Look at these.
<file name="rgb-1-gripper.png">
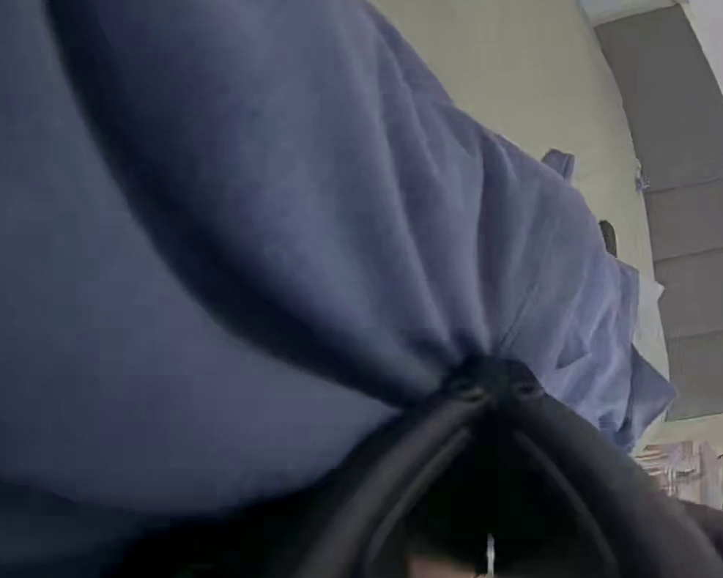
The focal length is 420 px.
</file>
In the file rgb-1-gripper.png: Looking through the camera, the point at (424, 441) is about 8.7cm away.
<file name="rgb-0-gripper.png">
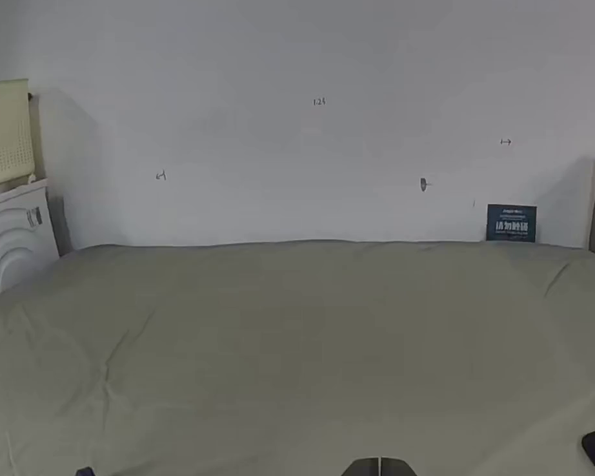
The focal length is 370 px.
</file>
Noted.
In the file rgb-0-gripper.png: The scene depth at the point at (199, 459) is 38.1cm.
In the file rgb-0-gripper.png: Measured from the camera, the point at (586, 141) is 96.1cm away.
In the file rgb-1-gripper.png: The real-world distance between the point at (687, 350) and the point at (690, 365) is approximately 3.1cm.
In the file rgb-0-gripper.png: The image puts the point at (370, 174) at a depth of 121.2cm.
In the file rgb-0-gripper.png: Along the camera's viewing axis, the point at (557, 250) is 93.7cm out.
